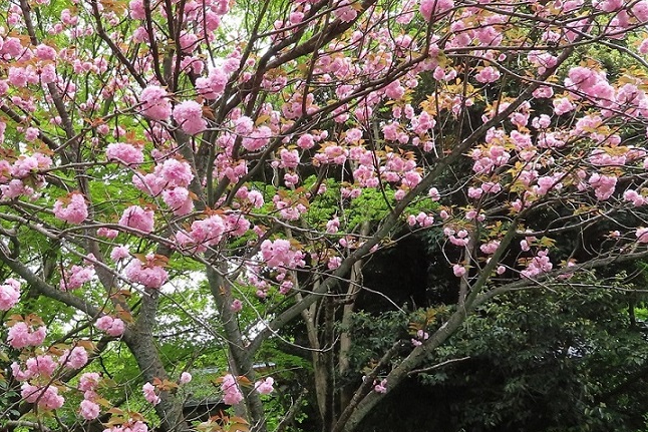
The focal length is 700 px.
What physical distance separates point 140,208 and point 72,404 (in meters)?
2.78

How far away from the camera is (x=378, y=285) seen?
8.15m

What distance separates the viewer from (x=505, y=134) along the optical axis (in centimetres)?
570

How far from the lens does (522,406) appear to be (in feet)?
23.0

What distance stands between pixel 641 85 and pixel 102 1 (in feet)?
10.8

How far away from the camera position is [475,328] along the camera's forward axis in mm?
6872

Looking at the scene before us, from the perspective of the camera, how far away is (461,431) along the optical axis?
291 inches

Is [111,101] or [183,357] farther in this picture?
[183,357]

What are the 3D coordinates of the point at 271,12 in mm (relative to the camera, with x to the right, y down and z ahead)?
(-496, -1847, 6390)

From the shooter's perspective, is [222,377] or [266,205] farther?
[266,205]

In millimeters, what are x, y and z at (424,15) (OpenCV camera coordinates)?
(555, -1154, 4220)

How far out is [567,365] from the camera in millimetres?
6774

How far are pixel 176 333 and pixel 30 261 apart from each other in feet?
5.07

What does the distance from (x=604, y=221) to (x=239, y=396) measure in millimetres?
4971

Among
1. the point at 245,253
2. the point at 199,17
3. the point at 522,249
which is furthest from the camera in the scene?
the point at 522,249

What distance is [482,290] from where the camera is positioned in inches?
252

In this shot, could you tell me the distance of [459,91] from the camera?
5.82m

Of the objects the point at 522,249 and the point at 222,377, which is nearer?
the point at 222,377

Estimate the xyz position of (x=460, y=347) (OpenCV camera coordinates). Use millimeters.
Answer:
(1225, 1220, 6807)

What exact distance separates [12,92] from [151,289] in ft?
5.04

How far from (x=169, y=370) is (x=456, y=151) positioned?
347cm

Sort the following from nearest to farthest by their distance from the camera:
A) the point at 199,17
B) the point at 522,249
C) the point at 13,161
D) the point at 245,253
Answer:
the point at 13,161, the point at 199,17, the point at 245,253, the point at 522,249

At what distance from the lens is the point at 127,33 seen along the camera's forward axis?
18.3ft
